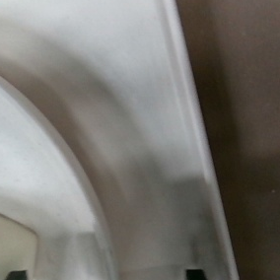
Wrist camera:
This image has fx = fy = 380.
Quick one: depth of the tray at column 148, row 105? Answer in cm. Number only. 14.3
Quick one: depth of the spot at pixel column 84, row 125? Answer in cm. Number only. 15.7
Quick one: depth of the spot at pixel column 157, row 16? Answer in cm. Number only. 13.2
Quick one: depth of the spot at pixel column 90, row 260? Answer in cm. Number only. 17.7
Quick one: depth of the spot at pixel column 195, row 123? Answer in cm. Number only. 13.6
Quick one: depth of the spot at pixel column 145, row 29? Answer in cm. Number only. 13.5
Which of these is closer to the viewer: the spot at pixel column 252, row 158 or the spot at pixel column 55, row 125? spot at pixel column 252, row 158
what's the real distance the spot at pixel column 195, row 123 to the tray at column 148, row 105
Answer in cm. Number only. 1.9
